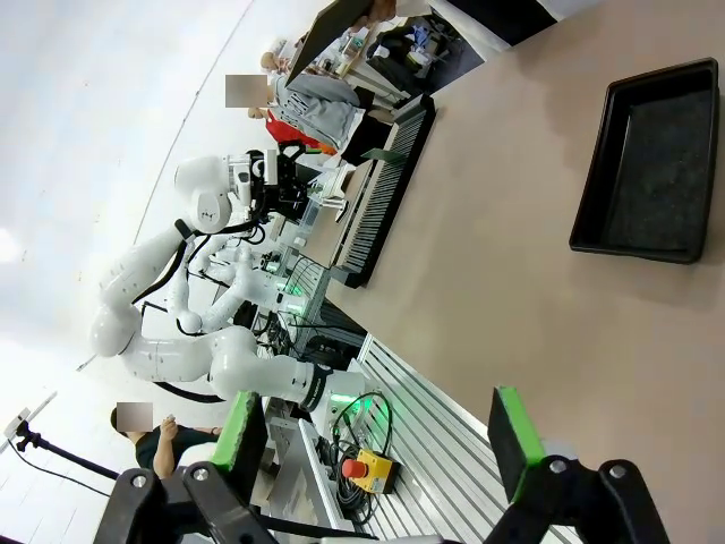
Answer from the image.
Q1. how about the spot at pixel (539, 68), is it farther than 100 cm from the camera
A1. no

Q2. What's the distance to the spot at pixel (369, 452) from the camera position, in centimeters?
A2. 80.3 cm

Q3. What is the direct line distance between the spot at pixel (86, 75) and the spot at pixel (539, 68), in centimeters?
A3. 549.1 cm

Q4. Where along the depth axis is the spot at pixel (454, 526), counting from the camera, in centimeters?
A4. 56.4 cm

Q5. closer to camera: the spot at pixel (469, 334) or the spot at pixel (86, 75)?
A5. the spot at pixel (469, 334)

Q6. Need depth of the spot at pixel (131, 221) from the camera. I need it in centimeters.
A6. 452.3 cm

